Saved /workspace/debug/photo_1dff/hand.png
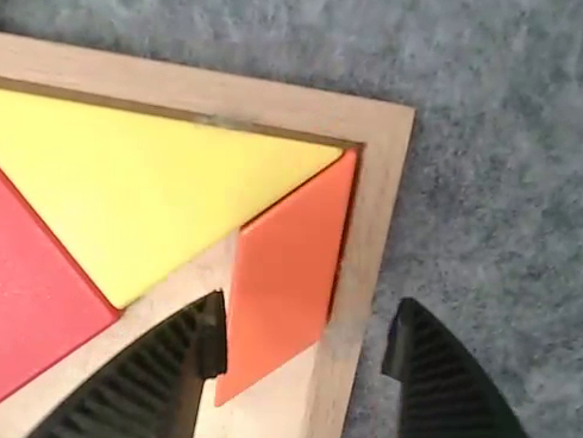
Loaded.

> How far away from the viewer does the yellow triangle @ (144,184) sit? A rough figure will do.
around 13 cm
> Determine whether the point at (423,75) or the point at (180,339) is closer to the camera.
the point at (180,339)
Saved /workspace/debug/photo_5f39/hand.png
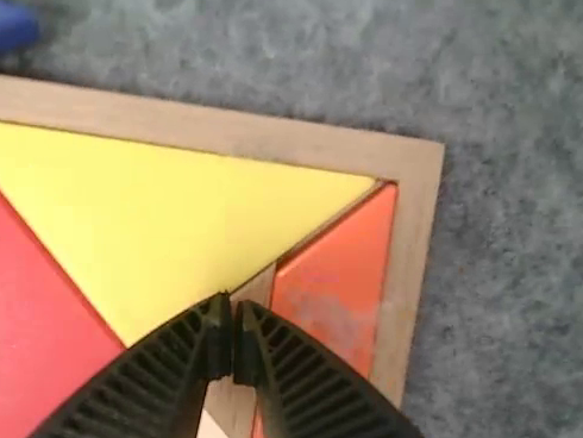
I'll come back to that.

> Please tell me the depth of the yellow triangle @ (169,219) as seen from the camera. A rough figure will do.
around 12 cm
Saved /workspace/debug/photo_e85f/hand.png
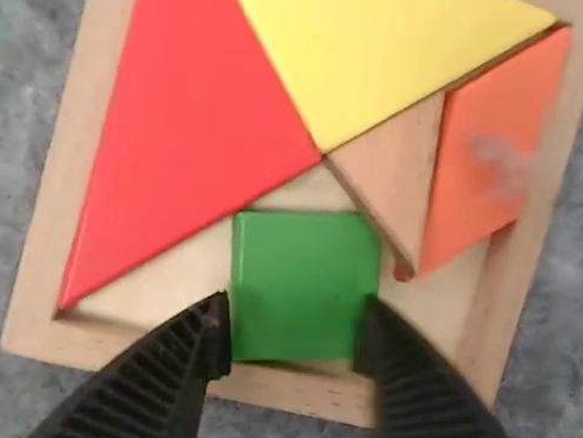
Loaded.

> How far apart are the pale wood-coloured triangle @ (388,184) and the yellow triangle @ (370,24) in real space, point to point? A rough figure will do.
around 4 cm
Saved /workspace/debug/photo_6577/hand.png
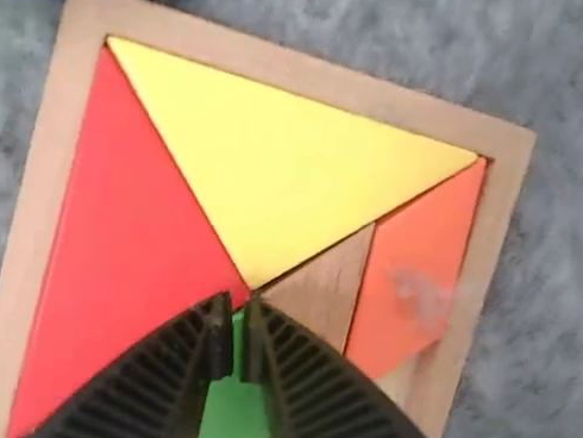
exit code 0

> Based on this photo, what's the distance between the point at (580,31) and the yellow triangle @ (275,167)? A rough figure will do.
around 10 cm
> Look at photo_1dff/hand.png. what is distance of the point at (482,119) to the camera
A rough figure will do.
around 14 cm
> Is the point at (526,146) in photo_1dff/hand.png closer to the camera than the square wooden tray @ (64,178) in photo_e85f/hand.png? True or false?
false
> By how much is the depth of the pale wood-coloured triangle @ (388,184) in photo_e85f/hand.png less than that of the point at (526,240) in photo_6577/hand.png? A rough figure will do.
3 cm
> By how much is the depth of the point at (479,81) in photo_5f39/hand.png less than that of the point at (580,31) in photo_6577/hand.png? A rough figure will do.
3 cm
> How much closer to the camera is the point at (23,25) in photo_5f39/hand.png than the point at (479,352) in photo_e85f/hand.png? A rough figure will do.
4 cm
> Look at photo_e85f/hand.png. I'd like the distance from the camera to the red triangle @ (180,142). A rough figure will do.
around 13 cm
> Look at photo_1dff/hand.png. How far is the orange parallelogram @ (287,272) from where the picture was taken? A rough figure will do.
around 14 cm
